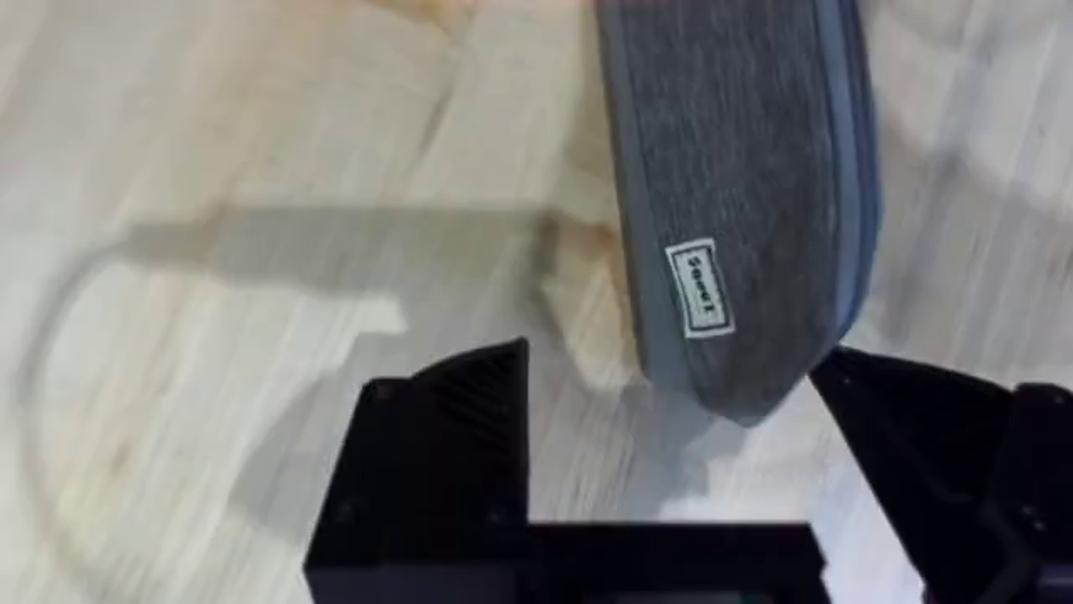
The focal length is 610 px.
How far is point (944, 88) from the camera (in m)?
0.314
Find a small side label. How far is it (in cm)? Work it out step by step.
Pixel: (694, 267)
Opposite edges: (688, 241), (711, 336)
Span in pixels = sqrt((711 - 688)^2 + (336 - 241)^2) = 98 px
Actual span: about 3.8 cm
Distance = focal length * actual span / span in pixels = 610 * 3.8 / 98 = 23.7 cm
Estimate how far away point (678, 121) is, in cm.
23.5
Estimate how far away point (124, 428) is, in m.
0.223
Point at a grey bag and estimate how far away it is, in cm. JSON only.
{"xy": [783, 193], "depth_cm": 20.2}
